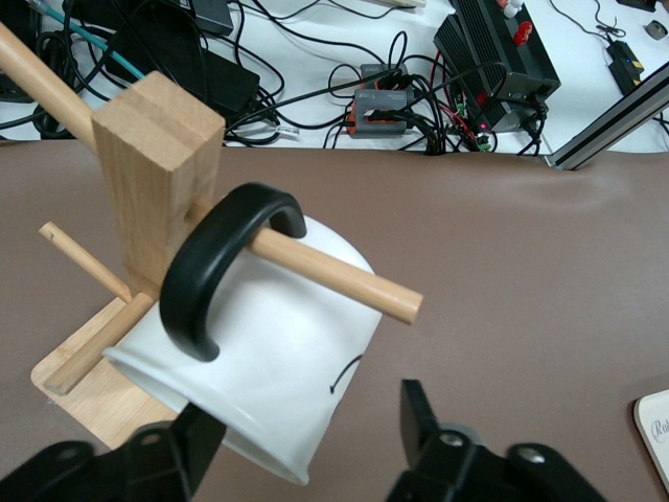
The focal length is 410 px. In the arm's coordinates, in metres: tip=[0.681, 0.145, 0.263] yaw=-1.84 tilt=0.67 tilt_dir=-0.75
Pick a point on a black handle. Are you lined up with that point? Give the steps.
Black handle: at (214, 274)
Where the gripper would land if lowered straight down: (312, 408)
Error right in the image ≈ -0.046 m
Error up in the image ≈ 0.028 m
Image right, in the arm's axes = (cos(yaw), sin(yaw)) = (cos(-1.84), sin(-1.84)) = (-0.266, -0.964)
Image up, in the arm's axes = (-sin(yaw), cos(yaw)) = (0.964, -0.266)
Move = error right × image right + error up × image up = -0.046 × (-0.266, -0.964) + 0.028 × (0.964, -0.266) = (0.039, 0.037) m
Goal = tip + move = (0.681, 0.145) + (0.039, 0.037) = (0.720, 0.182) m
Distance to move = √(0.039² + 0.037²) = 0.054 m
Lined up (within 0.02 m)? 0.054 ≥ 0.02, so no
